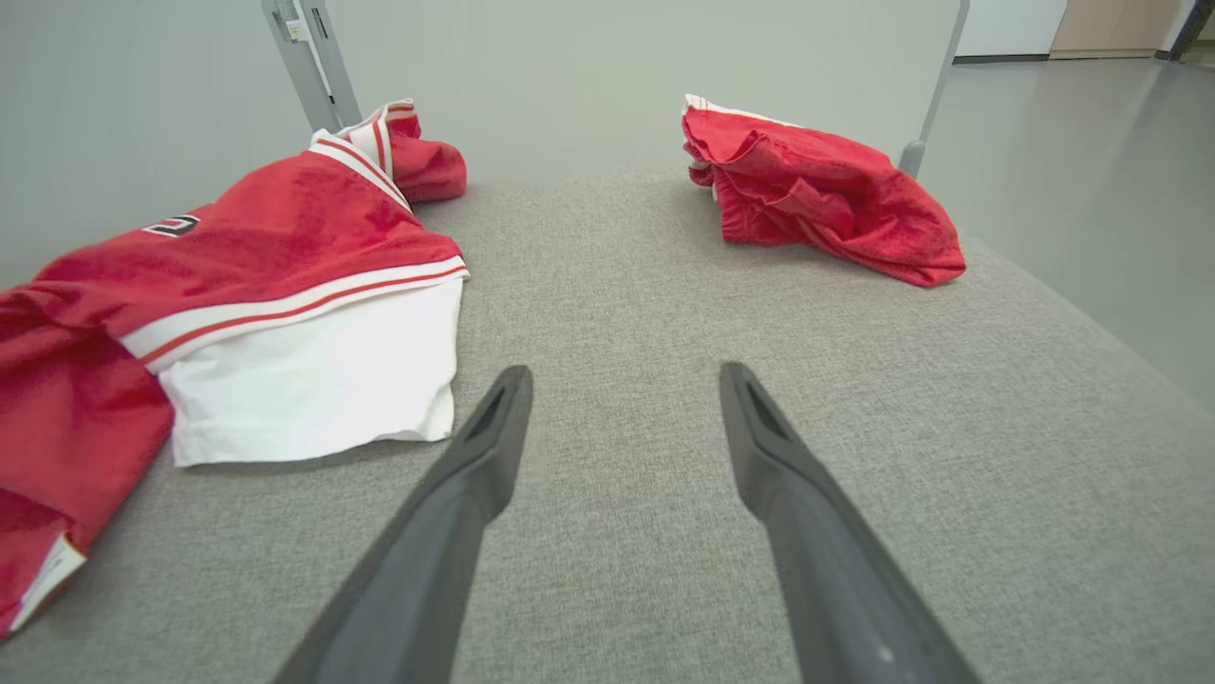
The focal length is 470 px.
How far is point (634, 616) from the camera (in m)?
0.154
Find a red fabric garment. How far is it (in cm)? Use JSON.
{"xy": [808, 188], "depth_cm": 25.5}
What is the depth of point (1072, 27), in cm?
273.1
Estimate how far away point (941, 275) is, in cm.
27.3
